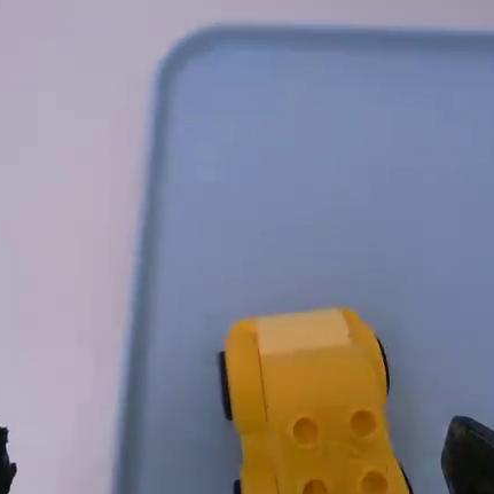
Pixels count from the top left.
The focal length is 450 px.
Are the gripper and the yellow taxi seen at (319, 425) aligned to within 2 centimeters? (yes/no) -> no
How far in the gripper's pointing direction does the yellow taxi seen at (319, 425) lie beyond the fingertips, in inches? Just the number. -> 1.2
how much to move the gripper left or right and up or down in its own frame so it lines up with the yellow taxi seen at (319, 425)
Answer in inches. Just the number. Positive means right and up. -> [1.1, -0.9]
